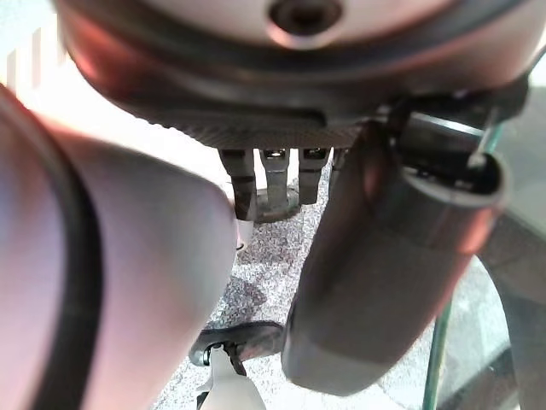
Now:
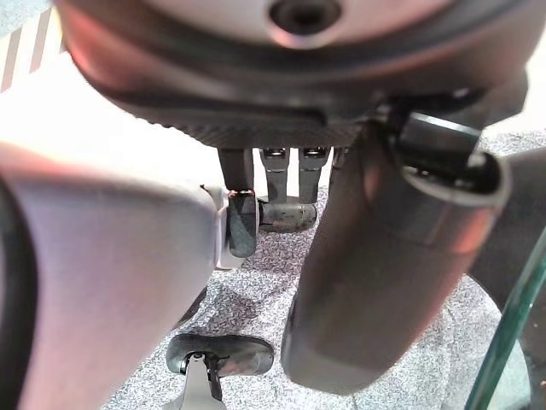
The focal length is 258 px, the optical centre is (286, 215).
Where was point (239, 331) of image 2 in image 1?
[250, 319]
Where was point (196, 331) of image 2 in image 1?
[211, 326]
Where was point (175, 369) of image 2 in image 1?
[198, 362]
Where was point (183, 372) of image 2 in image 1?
[207, 364]
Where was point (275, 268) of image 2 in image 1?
[272, 255]
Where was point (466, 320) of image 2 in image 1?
hidden
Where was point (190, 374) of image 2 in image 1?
[214, 362]
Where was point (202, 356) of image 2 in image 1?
[221, 346]
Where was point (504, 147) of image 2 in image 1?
hidden
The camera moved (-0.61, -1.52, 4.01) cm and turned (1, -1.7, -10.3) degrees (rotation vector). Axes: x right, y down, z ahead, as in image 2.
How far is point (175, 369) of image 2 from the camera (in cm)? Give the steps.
In image 1: (198, 362)
Lens distortion: small
Corrected for the turn = (198, 362) rotated by (-1, 1.7, 10.3) degrees = (181, 349)
Disparity in y = 349 − 369 = -20 px
Pixels from centre = 349 − 215 = 134 px
Depth = (focal length × move down − pixels from centre × move ahead) ÷ disparity = (258 × (-1.52) − 134 × 4.01) ÷ (-20) = (-392.16 − 537.34) ÷ (-20) = -929.5 ÷ (-20) = 46.5 cm
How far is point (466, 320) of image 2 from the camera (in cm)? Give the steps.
In image 1: hidden, so can't triangulate
Depth ≈ 54.1 cm
